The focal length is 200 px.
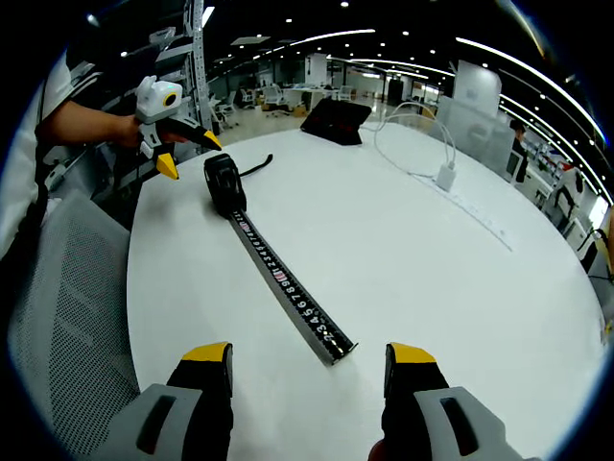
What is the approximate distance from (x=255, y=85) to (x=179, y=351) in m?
5.90

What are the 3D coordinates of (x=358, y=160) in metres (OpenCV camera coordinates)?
(0.108, -0.187, 0.426)

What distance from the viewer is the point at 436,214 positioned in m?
0.30

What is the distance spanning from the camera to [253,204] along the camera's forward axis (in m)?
0.31

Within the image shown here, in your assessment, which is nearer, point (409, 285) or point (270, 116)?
point (409, 285)

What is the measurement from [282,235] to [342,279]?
9.7 centimetres

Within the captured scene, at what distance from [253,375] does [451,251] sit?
292 millimetres

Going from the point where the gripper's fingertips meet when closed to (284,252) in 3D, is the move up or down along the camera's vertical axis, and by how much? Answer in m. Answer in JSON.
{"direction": "up", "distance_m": 0.051}

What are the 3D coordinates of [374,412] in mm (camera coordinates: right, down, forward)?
(54, 142, 120)

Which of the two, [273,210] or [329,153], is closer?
[273,210]

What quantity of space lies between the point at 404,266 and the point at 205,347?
0.22 m

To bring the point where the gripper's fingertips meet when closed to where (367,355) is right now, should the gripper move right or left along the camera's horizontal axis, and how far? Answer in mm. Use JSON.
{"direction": "right", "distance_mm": 48}

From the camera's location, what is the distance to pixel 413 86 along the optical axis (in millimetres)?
3639

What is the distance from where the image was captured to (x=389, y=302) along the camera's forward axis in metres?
0.20

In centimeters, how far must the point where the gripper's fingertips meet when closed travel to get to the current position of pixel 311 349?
4.9

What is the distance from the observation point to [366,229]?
10.62 inches

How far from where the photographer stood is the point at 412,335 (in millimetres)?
168

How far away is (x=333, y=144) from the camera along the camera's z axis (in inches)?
19.66

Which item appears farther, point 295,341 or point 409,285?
point 409,285

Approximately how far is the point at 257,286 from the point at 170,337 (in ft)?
0.38

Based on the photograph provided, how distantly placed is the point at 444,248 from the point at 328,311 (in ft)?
0.64

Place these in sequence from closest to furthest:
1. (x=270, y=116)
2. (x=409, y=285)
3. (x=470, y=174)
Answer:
(x=409, y=285)
(x=470, y=174)
(x=270, y=116)

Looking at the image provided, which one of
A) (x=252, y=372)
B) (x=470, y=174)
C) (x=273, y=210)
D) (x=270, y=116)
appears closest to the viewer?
(x=252, y=372)

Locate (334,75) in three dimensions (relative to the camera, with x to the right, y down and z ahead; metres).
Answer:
(0.608, -4.310, 3.869)

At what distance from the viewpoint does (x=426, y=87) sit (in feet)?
11.46

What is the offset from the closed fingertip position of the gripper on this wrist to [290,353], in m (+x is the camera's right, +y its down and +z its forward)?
(-0.022, 0.035, 0.034)

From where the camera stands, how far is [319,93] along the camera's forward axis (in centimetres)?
342.5
